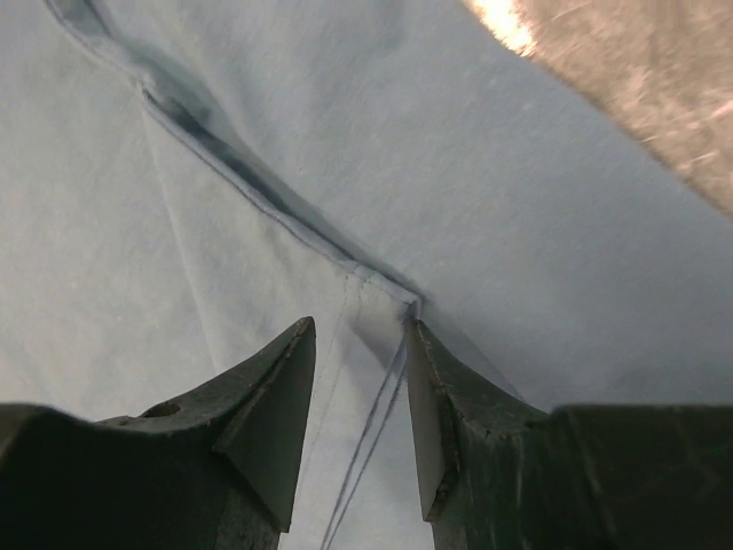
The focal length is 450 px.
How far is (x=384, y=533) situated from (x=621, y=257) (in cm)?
15.7

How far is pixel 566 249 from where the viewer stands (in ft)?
0.455

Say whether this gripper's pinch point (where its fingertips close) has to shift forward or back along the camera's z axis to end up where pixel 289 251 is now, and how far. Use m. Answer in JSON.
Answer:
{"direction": "forward", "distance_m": 0.023}

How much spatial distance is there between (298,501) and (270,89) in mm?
184

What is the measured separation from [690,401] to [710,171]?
70 millimetres

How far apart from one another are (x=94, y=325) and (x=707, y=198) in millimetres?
267

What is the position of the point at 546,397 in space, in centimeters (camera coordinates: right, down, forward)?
(5.9, 4.3, 15.4)

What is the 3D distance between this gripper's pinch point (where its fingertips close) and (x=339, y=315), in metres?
0.025

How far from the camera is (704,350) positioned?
133mm

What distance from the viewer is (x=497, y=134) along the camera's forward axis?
135 millimetres

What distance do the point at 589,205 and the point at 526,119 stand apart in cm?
3.2

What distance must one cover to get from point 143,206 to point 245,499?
0.523 ft

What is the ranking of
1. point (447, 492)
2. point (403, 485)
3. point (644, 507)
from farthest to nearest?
point (403, 485) → point (447, 492) → point (644, 507)

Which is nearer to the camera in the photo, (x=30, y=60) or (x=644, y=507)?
(x=644, y=507)

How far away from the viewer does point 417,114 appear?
5.56 inches

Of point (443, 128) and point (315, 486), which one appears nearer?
point (443, 128)

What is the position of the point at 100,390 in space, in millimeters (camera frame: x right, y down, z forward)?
(-153, 65, 248)

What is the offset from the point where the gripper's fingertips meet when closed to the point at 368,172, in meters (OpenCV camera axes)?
(0.003, -0.052, 0.003)

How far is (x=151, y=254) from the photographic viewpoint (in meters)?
0.202

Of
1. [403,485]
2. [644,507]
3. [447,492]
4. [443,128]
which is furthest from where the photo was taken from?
[403,485]

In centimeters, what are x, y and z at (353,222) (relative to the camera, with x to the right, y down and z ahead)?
(-0.8, -1.8, 16.0)

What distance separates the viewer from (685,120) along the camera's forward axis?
0.121 meters

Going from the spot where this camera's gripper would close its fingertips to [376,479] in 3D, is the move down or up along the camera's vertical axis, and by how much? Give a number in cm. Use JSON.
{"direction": "down", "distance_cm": 7.1}

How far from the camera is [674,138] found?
0.123 meters

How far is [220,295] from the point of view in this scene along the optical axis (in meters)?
0.194

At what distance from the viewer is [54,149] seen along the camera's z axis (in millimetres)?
206

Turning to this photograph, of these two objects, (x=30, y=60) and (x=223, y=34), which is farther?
(x=30, y=60)
